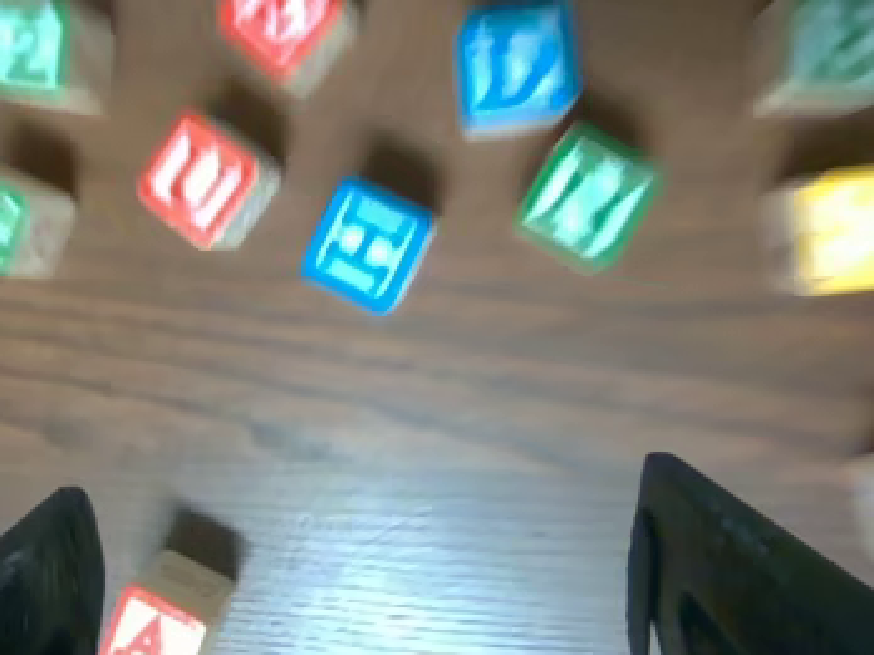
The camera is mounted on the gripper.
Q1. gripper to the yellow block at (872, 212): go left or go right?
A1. right

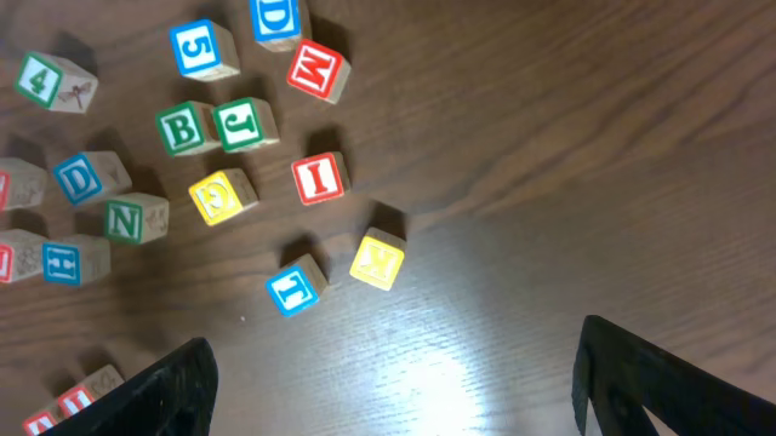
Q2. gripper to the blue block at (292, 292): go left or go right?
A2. left

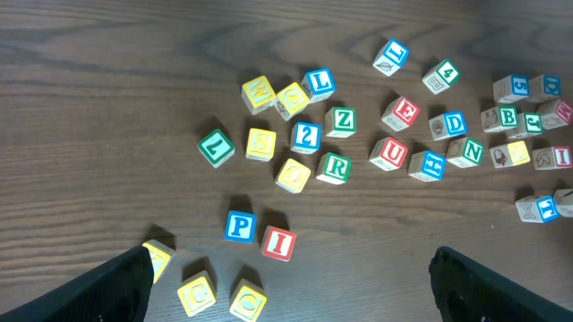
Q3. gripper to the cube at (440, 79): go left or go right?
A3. right

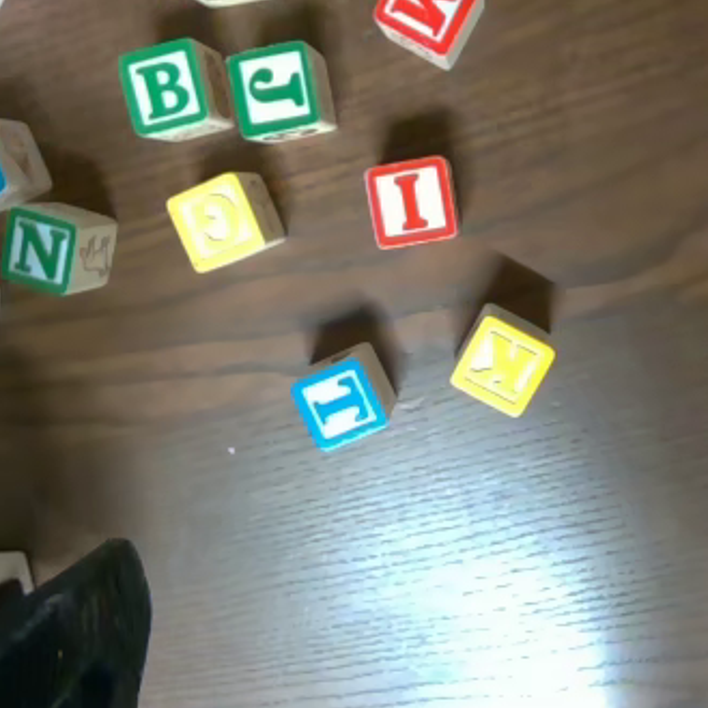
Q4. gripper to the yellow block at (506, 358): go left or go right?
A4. right

